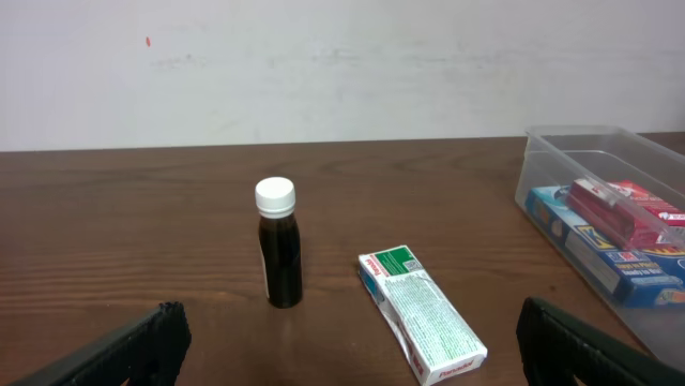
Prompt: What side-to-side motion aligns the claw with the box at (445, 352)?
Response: right: 7.1cm

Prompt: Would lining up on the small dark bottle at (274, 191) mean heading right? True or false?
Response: false

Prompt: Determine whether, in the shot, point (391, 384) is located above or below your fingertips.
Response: below

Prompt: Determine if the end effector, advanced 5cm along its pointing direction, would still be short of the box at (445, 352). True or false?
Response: true

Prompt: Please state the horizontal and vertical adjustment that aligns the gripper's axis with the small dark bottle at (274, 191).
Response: left: 5.2cm, down: 4.0cm

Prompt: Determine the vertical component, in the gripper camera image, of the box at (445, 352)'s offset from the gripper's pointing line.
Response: down: 13.3cm

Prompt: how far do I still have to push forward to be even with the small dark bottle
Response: 16.2cm

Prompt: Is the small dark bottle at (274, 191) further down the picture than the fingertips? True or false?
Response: false

